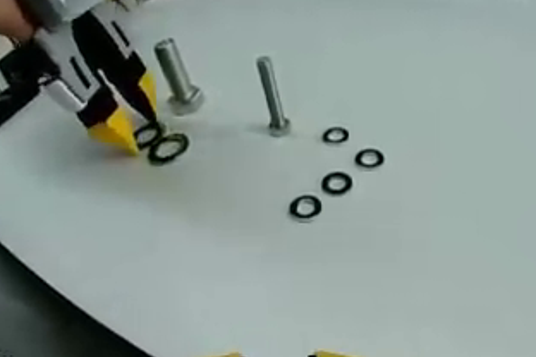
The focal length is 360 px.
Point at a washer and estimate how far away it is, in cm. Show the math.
Location: (167, 146)
Opposite edges: (150, 159), (187, 137)
Apparent size = √((187 - 150)² + (159 - 137)²) = 43 px
Actual size ≈ 3.6 cm
Distance from the camera = focal length × actual size / apparent size = 360 × 3.6 / 43 = 30.1 cm
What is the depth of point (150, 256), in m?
0.219
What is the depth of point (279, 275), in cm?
19.1
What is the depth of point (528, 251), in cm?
15.9
